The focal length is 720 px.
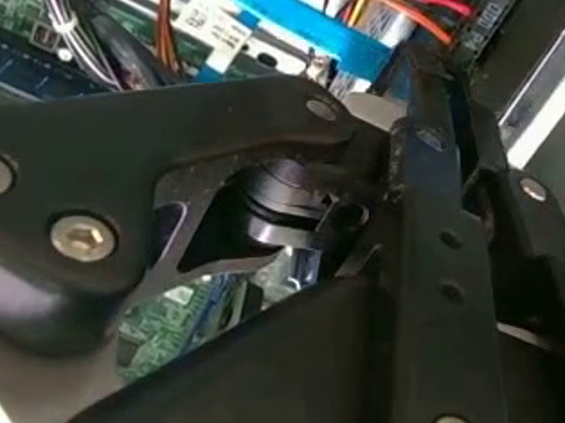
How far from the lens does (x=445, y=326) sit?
76 millimetres

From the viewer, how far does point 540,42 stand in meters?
0.147

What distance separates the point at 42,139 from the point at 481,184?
7.7cm

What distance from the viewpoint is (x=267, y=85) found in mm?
110

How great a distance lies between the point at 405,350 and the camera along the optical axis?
0.232 feet

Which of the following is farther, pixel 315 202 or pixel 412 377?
pixel 315 202

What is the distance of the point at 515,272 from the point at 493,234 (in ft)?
0.040

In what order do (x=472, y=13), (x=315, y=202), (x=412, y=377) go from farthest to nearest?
(x=472, y=13)
(x=315, y=202)
(x=412, y=377)

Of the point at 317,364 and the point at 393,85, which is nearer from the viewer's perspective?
the point at 317,364

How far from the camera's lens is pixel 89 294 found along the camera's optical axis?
0.070m

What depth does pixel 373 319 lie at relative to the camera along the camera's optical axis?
8.1cm

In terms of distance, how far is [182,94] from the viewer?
0.326 feet

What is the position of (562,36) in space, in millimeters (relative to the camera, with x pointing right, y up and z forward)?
(61, 38, 146)

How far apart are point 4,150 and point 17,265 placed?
0.015 metres

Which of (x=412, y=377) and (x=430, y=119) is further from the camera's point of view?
(x=430, y=119)

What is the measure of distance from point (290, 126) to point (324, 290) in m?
0.031

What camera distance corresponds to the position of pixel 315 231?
0.113 metres

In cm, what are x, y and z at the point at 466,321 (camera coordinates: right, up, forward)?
(2.0, -1.2, 7.8)

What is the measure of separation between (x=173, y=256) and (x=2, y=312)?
3.3 cm

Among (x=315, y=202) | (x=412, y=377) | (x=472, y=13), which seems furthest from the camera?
(x=472, y=13)

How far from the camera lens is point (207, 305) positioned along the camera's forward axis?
0.376 meters

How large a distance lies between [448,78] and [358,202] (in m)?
0.049

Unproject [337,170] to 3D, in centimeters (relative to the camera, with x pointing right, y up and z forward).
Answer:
(0.9, 0.6, 11.0)
